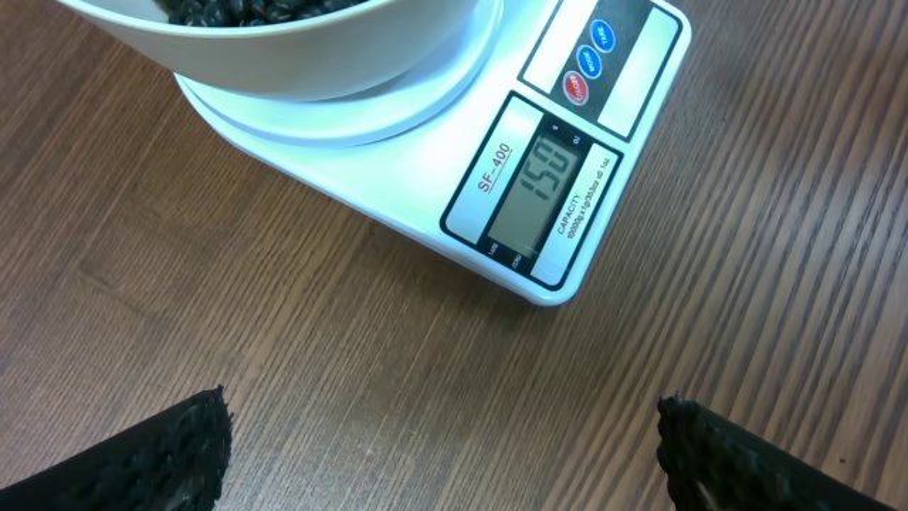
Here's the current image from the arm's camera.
(1) How far in the gripper's pointing direction does the white bowl at 322,57 lie beyond the fingertips?
Solution: 0.060m
(2) From the fingertips, how far forward (along the gripper axis) is the scale at 480,154?
Solution: 0.115m
(3) In the wrist camera image, what side-to-side and up-down translation aligns the tool tip with the display at 549,165?
Solution: right: 0.040m, up: 0.022m
(4) In the wrist-mounted camera's frame, is an up or a down shift needed to point at the scale at 480,154?
Solution: up
(5) So if I just push forward from here, do I pass within 0.04m of the white bowl at 322,57? Return a boolean.
Solution: false
(6) How far must you still advance to be level with the display at 549,165?
Solution: 0.117m
